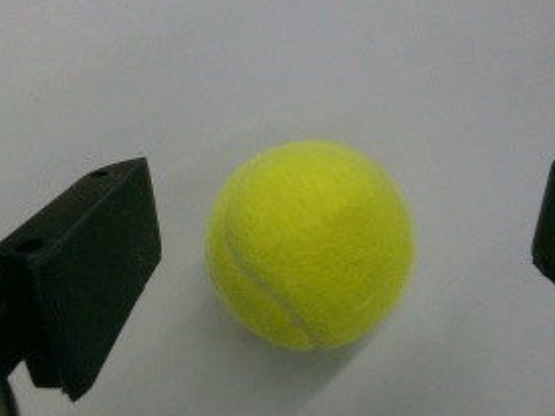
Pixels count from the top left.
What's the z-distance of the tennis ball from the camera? 0.114 meters
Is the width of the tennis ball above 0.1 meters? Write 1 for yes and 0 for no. 0
